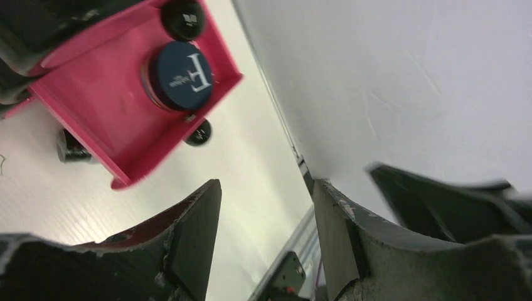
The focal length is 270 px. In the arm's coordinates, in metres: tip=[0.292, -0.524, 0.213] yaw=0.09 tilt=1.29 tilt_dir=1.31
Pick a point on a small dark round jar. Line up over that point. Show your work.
Small dark round jar: at (178, 79)
Going straight down, the gripper lands at: (117, 200)
Gap right in the picture: about 0.002 m
Gap up in the picture: about 0.102 m
Picture right, in the arm's axes = (cos(yaw), sin(yaw)) = (cos(0.09), sin(0.09)) = (0.996, 0.090)
Picture up, in the arm's axes = (-sin(yaw), cos(yaw)) = (-0.090, 0.996)
Move = gap right * picture right + gap up * picture up = 0.002 * (0.996, 0.090) + 0.102 * (-0.090, 0.996) = (-0.007, 0.102) m
Goal = tip + move = (0.292, -0.524) + (-0.007, 0.102) = (0.285, -0.422) m
Length of the move = sqrt((-0.007)^2 + 0.102^2) = 0.102 m
Lined up to begin with (within 0.02 m)? 0.102 >= 0.02, so no
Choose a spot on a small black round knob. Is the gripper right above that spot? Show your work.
Small black round knob: at (182, 12)
Going straight down, the gripper lands at: (117, 200)
Gap right in the picture: about -0.037 m (measured parallel to the ground, though from here the point appears right of the landing spot)
Gap up in the picture: about 0.111 m
Picture right, in the arm's axes = (cos(yaw), sin(yaw)) = (cos(0.09), sin(0.09)) = (0.996, 0.090)
Picture up, in the arm's axes = (-sin(yaw), cos(yaw)) = (-0.090, 0.996)
Move = gap right * picture right + gap up * picture up = -0.037 * (0.996, 0.090) + 0.111 * (-0.090, 0.996) = (-0.047, 0.107) m
Goal = tip + move = (0.292, -0.524) + (-0.047, 0.107) = (0.245, -0.417) m
Length of the move = sqrt((-0.047)^2 + 0.107^2) = 0.117 m
Lined up (within 0.02 m)? 0.117 >= 0.02, so no
